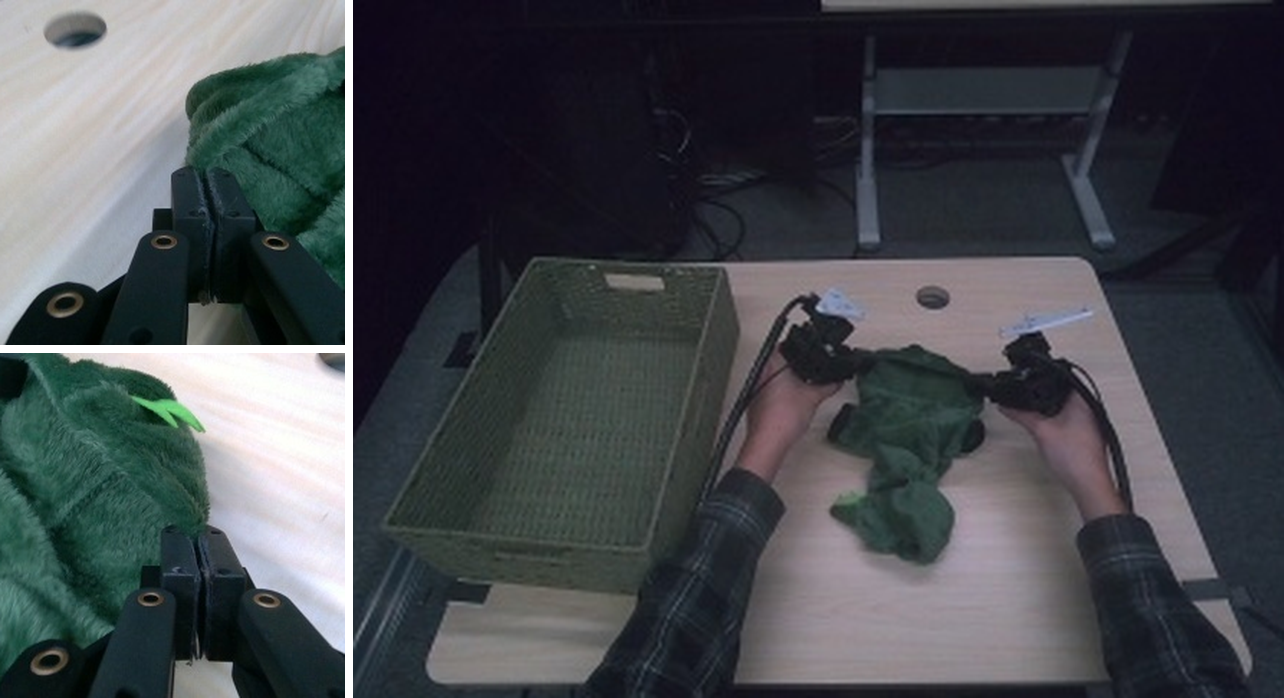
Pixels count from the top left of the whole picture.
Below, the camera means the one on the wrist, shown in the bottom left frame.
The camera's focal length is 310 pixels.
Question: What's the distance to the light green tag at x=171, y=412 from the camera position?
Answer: The camera is 12.0 cm from the light green tag at x=171, y=412.

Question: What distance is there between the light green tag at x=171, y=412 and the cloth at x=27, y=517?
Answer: Roughly 6.8 cm.

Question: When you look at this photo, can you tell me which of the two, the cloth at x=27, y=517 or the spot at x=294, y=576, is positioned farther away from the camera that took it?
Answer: The spot at x=294, y=576 is more distant.

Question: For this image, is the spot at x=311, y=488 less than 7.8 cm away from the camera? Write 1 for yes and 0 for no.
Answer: 0

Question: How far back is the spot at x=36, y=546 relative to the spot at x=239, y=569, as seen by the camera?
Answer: 3.5 cm, approximately.

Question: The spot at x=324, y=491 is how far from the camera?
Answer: I'd estimate 16.3 cm.

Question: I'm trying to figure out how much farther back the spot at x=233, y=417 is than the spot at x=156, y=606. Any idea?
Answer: Looks like 13.1 cm.

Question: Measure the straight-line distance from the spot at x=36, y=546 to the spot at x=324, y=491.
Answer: Roughly 13.9 cm in a straight line.

